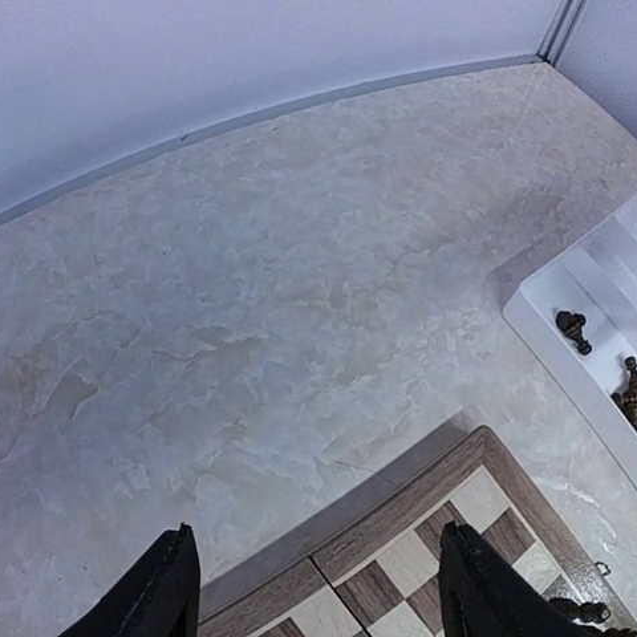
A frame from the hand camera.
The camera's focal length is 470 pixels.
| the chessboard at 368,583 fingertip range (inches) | 6.9 |
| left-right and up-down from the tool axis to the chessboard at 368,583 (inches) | right by 1.2, then down by 6.0 |
